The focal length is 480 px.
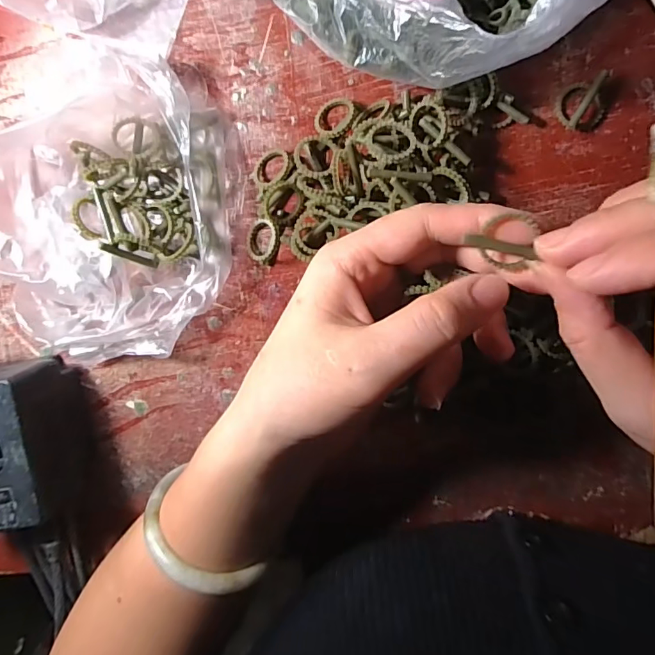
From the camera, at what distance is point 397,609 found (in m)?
0.210

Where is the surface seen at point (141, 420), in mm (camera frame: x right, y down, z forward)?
(-110, 52, 297)

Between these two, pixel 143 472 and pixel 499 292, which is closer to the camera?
pixel 499 292

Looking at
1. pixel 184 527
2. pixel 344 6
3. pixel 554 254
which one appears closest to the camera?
pixel 554 254

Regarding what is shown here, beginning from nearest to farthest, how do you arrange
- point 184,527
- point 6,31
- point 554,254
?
point 554,254, point 184,527, point 6,31

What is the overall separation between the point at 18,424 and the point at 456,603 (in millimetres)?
217

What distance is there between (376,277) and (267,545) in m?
0.145

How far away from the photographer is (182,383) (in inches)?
11.37

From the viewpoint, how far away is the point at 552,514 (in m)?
0.282

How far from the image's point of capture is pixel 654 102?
0.226 m

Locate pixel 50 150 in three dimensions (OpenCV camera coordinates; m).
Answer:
(-0.149, -0.097, 0.249)

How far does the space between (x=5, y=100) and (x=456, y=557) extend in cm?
33.8

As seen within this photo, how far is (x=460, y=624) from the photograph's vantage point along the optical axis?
20.3cm

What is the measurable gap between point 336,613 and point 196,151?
0.228 m

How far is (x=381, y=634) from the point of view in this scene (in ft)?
0.670

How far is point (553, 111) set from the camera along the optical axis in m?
0.232

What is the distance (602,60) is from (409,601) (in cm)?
26.9

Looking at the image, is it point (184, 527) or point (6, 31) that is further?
point (6, 31)

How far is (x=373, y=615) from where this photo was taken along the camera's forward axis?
0.210 m

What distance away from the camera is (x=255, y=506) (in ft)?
0.730

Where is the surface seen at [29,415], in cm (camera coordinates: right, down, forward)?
(-15.0, 4.2, 25.5)

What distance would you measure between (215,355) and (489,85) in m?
0.207

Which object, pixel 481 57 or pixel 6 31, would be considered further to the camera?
pixel 6 31
